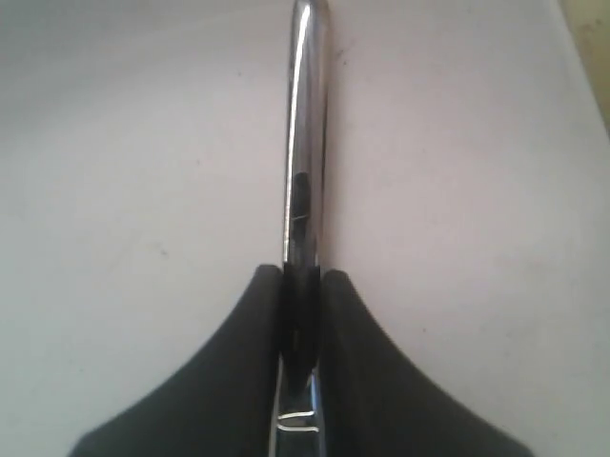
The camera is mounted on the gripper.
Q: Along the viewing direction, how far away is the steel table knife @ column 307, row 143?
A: I'd say 125 millimeters.
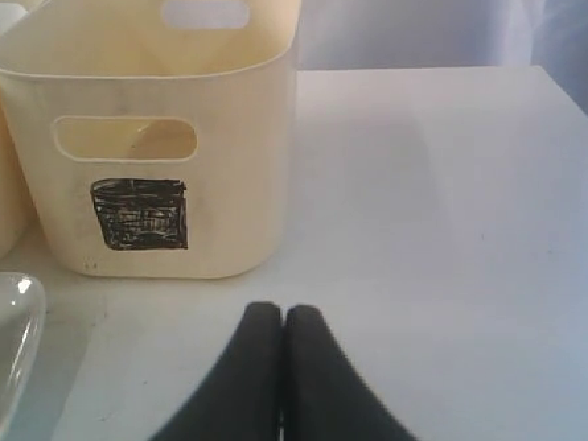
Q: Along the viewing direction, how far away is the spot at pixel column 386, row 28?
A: I'd say 770 millimeters.
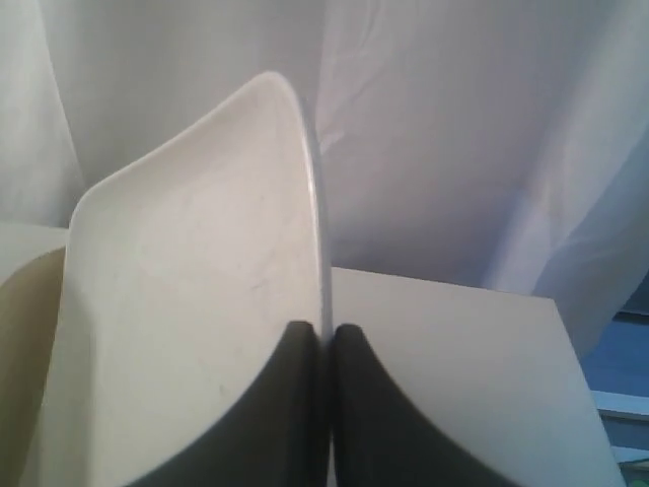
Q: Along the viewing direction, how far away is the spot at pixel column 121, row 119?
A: I'd say 502 millimeters.
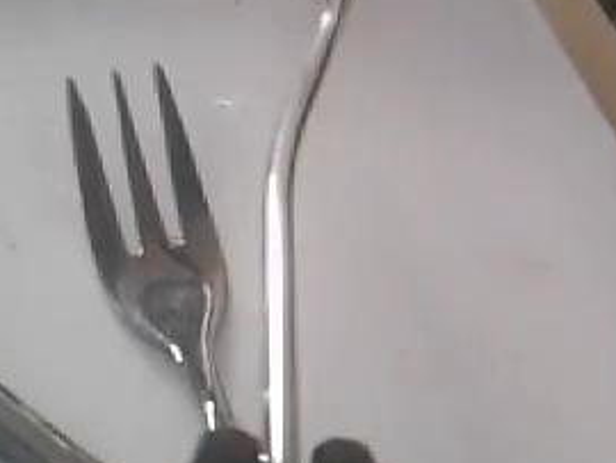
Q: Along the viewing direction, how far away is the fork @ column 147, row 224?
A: I'd say 206 millimeters.
